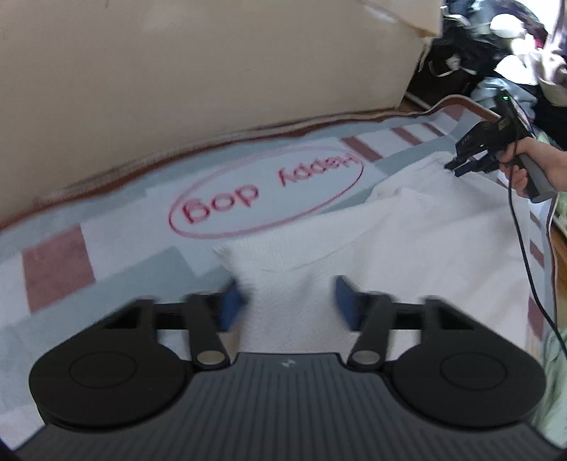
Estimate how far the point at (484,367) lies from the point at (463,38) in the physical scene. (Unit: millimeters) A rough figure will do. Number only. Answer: 865
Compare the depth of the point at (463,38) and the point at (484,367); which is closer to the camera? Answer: point at (484,367)
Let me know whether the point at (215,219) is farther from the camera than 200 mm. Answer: Yep
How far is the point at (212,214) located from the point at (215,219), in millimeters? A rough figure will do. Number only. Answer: 8
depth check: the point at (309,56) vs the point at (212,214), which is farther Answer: point at (309,56)
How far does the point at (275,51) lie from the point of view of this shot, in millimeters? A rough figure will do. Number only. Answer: 294
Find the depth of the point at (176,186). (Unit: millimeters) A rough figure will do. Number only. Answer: 282
